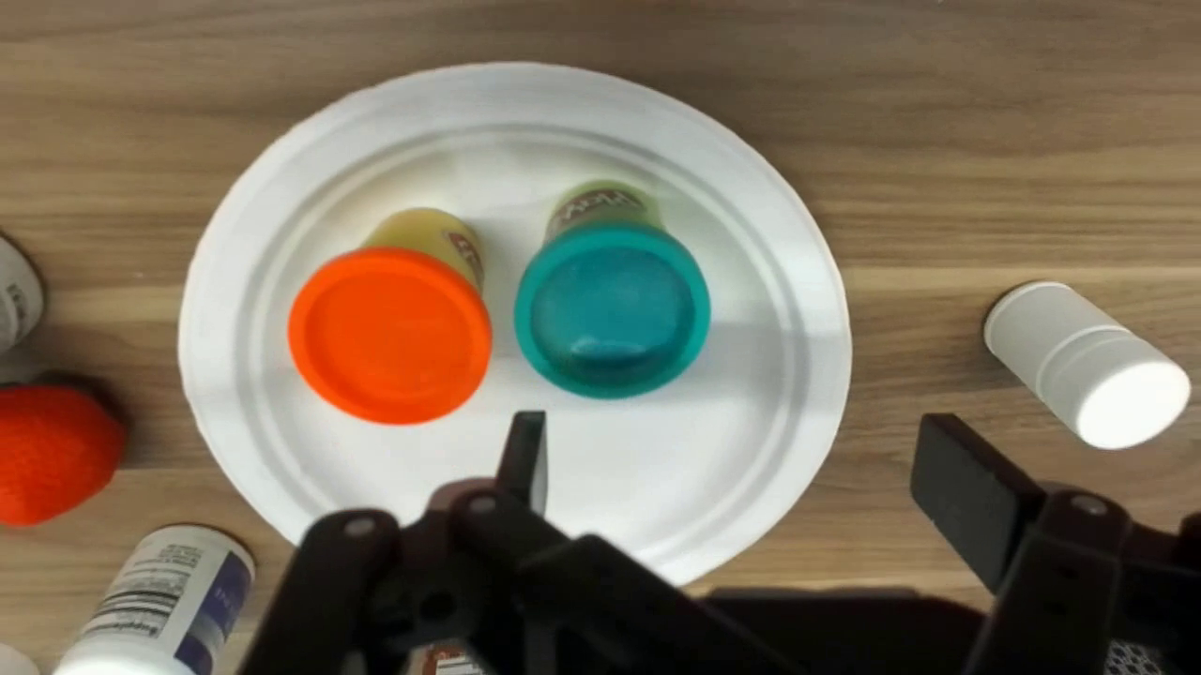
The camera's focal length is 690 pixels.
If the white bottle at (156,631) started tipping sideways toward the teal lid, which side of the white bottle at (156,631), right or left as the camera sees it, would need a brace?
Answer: Right.
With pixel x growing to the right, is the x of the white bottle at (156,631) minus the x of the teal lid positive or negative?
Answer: Negative.
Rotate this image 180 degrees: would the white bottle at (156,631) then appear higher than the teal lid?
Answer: Yes.
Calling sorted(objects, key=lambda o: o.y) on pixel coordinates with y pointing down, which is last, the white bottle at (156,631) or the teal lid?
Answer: The white bottle.
